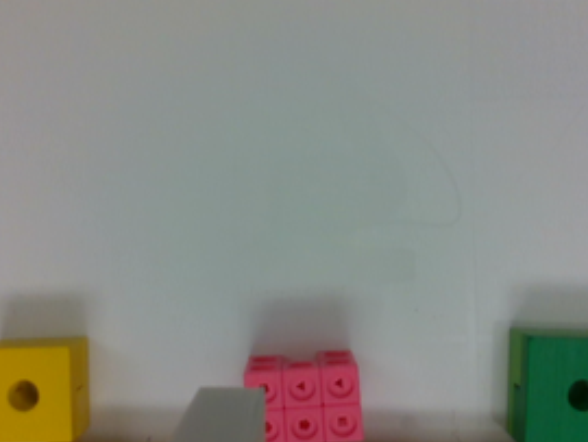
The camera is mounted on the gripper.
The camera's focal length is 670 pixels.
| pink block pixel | [305, 399] |
